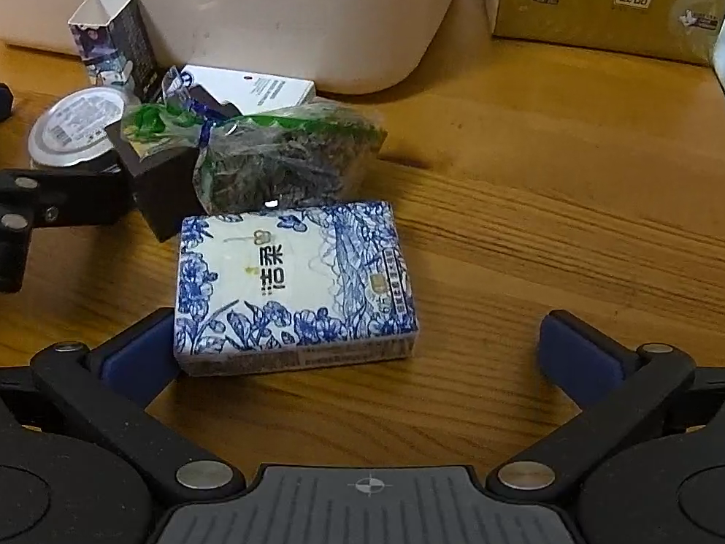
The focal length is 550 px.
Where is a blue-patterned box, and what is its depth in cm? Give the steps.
Pixel: (274, 290)
Edge pixels: (176, 299), (407, 278)
Size in the image = sqrt((407 - 176)^2 + (299 - 278)^2) = 232 px
Real size: about 6.1 cm
Depth = focal length * real size / size in the image = 550 * 6.1 / 232 = 14.5 cm
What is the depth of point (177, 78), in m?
0.213
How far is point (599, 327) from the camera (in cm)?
15.4
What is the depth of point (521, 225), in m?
0.183
